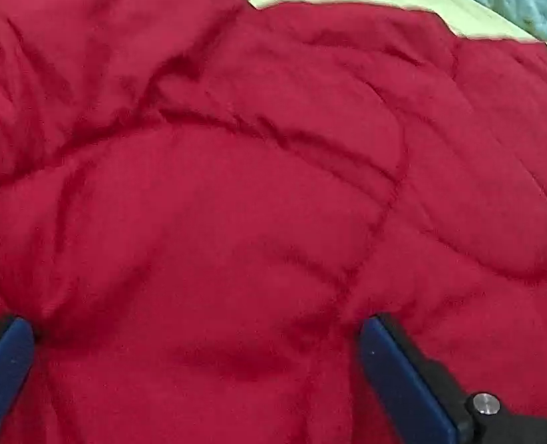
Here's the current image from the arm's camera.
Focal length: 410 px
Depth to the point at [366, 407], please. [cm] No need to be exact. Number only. 11
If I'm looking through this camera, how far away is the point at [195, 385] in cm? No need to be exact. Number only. 10
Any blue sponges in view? no
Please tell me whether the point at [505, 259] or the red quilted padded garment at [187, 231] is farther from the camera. point at [505, 259]
